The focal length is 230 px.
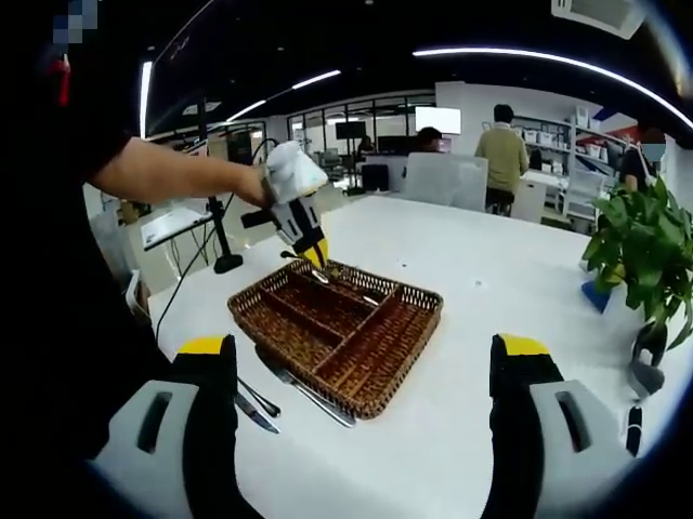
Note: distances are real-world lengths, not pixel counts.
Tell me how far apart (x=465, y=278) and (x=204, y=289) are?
0.702 m

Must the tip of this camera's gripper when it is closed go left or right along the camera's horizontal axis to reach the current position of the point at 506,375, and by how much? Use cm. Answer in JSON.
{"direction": "right", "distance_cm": 4.5}

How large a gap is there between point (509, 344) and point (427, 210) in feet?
3.332

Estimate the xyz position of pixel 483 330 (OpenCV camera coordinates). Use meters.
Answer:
(0.246, 0.175, 0.377)

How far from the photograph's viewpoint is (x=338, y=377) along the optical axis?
0.298 metres

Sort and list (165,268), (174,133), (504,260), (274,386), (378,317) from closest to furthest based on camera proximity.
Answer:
(274,386) < (378,317) < (504,260) < (165,268) < (174,133)

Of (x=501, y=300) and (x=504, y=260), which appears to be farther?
(x=504, y=260)

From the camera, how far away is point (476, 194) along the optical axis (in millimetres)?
1015

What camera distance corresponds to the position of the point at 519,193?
7.159 ft

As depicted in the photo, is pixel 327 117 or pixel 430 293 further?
pixel 327 117

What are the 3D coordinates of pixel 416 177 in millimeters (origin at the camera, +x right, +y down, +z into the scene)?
(315, -345, 1184)

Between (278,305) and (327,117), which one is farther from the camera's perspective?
(327,117)

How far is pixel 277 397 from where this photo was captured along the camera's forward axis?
10.40 inches

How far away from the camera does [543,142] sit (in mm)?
3187

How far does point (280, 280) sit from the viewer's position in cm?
51.2

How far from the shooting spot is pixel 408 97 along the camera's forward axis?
4.648 m

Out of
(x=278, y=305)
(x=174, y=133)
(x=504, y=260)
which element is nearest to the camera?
(x=278, y=305)

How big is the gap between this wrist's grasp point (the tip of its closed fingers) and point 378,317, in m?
0.276

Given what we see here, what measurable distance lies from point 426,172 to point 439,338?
38.25 inches

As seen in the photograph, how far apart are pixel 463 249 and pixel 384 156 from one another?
403.9 centimetres

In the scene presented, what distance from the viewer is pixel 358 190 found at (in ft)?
14.736

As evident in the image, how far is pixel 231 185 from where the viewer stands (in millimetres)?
312

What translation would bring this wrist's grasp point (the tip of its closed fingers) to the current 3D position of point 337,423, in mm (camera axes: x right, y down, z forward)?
(-39, 185, 103)

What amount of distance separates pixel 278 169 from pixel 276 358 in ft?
0.952

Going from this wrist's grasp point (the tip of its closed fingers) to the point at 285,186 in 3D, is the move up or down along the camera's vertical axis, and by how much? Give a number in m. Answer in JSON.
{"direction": "up", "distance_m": 0.126}

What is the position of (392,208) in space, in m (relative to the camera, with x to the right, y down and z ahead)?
(0.164, -0.159, 1.080)

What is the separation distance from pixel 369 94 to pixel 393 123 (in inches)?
38.60
